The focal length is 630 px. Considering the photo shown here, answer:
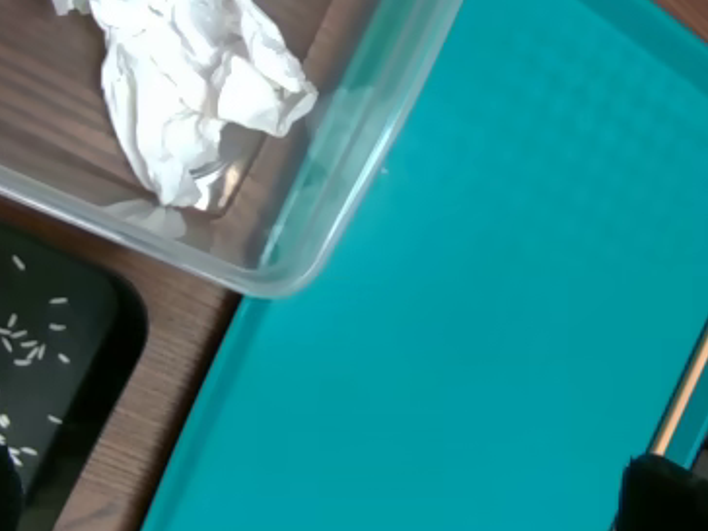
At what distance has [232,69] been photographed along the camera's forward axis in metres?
0.237

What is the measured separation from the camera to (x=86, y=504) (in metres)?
0.281

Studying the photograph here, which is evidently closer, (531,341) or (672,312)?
(531,341)

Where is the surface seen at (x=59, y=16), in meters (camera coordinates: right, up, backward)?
(-0.117, 0.099, -0.242)

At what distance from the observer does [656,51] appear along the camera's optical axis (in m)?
0.350

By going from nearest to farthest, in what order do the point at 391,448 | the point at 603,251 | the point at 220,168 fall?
the point at 220,168 < the point at 391,448 < the point at 603,251

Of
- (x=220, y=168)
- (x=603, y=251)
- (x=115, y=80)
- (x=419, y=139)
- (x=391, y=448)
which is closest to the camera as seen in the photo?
(x=115, y=80)

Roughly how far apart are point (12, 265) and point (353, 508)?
0.205 meters

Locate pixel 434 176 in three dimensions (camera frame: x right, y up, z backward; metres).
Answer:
(0.040, 0.045, -0.317)

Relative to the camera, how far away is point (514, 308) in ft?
1.143

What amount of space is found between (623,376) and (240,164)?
0.859 ft

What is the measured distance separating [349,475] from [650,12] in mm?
286

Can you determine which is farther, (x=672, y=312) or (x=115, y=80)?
(x=672, y=312)

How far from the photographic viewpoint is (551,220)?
348 millimetres

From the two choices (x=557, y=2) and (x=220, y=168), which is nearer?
(x=220, y=168)

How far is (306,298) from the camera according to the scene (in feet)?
0.993

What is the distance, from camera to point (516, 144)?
331mm

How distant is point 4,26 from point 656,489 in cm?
26.1

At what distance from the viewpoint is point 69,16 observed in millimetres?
243

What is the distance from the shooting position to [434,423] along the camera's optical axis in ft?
1.122

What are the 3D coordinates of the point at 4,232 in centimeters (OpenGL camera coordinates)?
(-14.1, 1.3, -24.6)

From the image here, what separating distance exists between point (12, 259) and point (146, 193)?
0.060m

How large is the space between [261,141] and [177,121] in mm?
40
